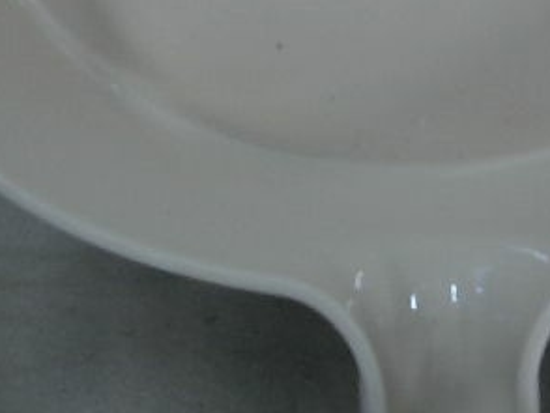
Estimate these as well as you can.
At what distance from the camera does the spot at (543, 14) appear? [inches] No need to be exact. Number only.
8

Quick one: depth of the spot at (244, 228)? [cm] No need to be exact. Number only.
18

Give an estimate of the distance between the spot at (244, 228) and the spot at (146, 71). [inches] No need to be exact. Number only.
2

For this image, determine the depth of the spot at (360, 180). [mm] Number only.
203

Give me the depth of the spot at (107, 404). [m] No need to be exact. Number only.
0.23

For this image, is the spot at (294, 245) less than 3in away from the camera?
no

